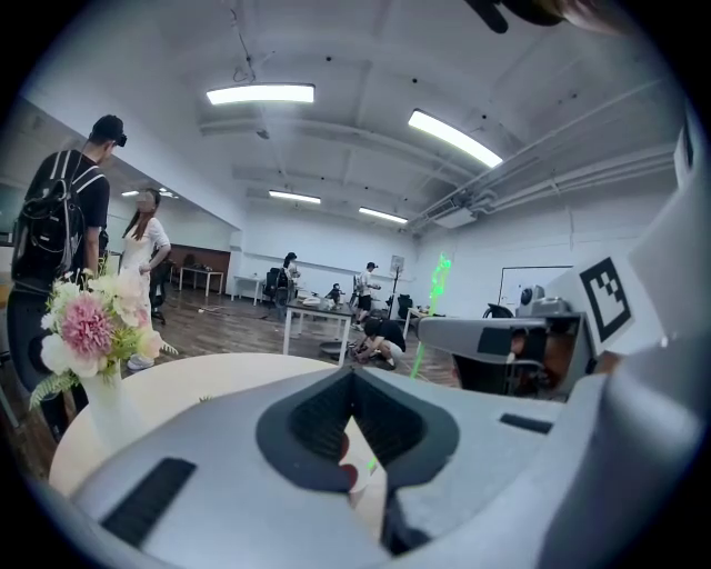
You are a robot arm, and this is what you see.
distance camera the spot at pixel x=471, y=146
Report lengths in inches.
~51.9 inches
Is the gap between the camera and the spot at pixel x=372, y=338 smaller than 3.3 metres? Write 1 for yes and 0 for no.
1
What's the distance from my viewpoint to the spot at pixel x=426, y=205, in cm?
~395.9 centimetres
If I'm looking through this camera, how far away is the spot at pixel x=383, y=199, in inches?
~159.7 inches
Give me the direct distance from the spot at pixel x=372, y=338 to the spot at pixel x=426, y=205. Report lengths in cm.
~369.7 centimetres
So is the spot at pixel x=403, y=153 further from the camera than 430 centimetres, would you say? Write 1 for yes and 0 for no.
0
